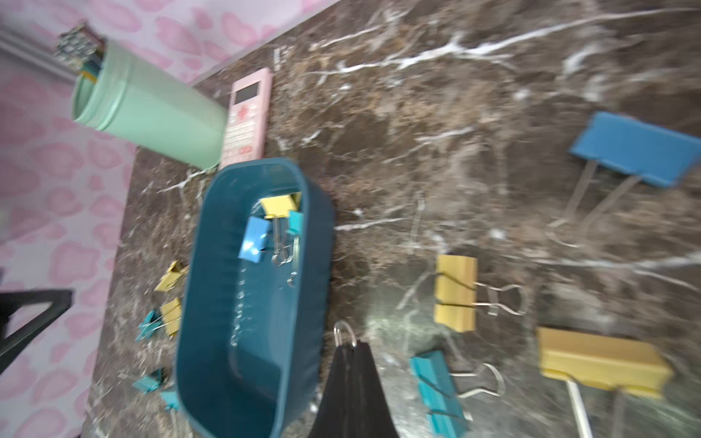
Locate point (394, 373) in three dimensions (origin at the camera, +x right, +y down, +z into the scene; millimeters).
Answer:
(41, 125, 213)

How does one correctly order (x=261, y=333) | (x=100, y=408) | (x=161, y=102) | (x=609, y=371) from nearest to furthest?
(x=609, y=371) < (x=261, y=333) < (x=161, y=102) < (x=100, y=408)

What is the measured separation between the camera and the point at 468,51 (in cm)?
22.4

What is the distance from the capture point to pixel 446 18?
0.787 feet

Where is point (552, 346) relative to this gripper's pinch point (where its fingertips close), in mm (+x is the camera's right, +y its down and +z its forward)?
(125, 22, 55)

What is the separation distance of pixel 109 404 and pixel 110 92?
538 mm

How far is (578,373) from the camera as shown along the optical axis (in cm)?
14.8

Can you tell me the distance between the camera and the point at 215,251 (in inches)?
11.71

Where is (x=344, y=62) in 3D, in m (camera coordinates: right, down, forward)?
(-0.003, -0.178, 0.299)

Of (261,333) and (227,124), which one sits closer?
(261,333)

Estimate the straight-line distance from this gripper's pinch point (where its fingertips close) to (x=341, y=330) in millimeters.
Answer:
158

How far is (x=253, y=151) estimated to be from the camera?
0.339 m

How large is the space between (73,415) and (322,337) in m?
0.711

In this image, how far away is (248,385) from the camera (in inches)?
11.27

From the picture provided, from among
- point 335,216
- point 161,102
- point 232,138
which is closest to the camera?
point 335,216

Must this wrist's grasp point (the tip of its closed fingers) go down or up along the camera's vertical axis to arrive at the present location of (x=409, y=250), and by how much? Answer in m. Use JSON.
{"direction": "up", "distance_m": 0.024}

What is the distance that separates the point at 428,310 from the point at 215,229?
25.2cm

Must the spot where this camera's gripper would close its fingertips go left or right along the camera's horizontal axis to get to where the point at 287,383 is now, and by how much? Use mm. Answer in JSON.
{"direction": "left", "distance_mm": 46}

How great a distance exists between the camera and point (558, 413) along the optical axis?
15.8cm

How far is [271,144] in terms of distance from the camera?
1.135 feet

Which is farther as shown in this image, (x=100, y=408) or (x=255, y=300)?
(x=100, y=408)

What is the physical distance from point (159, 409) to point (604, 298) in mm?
562

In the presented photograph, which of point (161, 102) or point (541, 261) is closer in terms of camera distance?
point (541, 261)

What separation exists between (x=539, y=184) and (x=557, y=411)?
14.2 centimetres

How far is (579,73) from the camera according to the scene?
180 mm

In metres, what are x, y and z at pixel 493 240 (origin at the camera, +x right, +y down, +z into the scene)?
(0.113, 0.015, 0.191)

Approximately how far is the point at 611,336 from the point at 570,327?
0.77 inches
